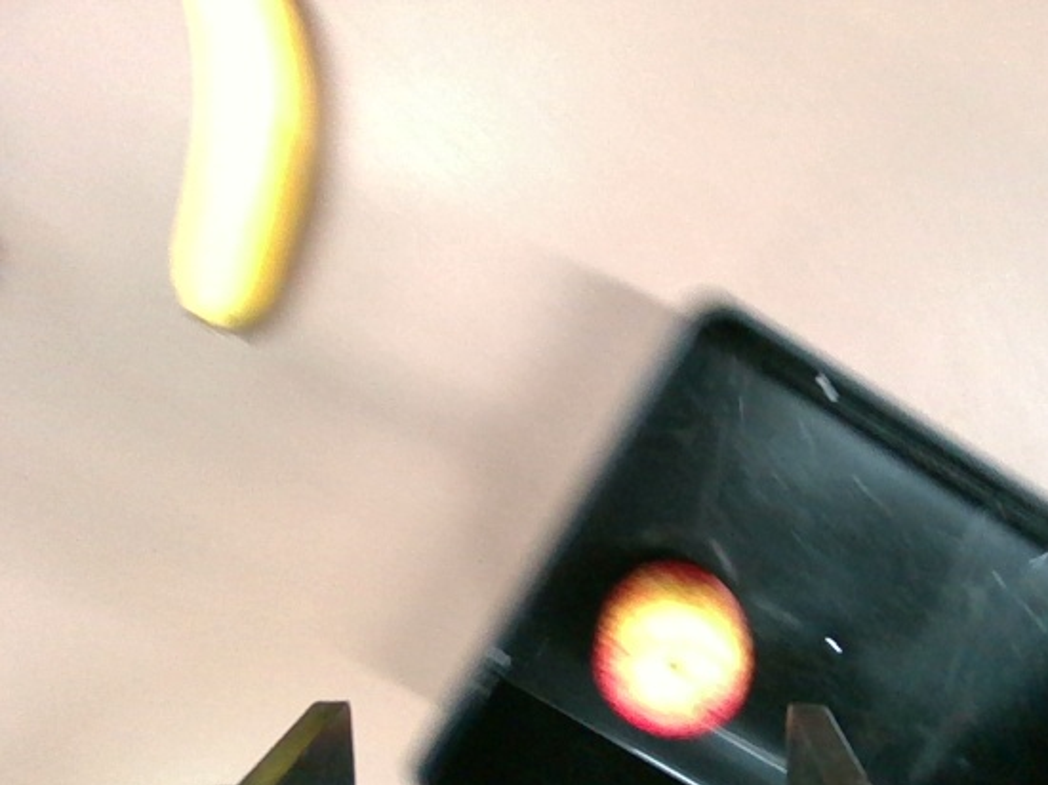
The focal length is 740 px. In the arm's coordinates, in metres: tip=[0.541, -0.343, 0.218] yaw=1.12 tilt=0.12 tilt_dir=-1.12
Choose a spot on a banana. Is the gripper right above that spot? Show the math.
Banana: pixel (252, 157)
Spot straight below the gripper: (626, 510)
Gap right in the picture ≈ -0.160 m
Gap up in the picture ≈ 0.170 m
Picture right, in the arm's axes = (cos(yaw), sin(yaw)) = (cos(1.12), sin(1.12)) = (0.436, 0.900)
Picture up, in the arm's axes = (-sin(yaw), cos(yaw)) = (-0.900, 0.436)
Move = gap right * picture right + gap up * picture up = -0.160 * (0.436, 0.900) + 0.170 * (-0.900, 0.436) = (-0.223, -0.070) m
Goal = tip + move = (0.541, -0.343) + (-0.223, -0.070) = (0.318, -0.413) m
Length of the move = sqrt((-0.223)^2 + (-0.070)^2) = 0.234 m
Lined up (within 0.02 m)? 0.234 >= 0.02, so no
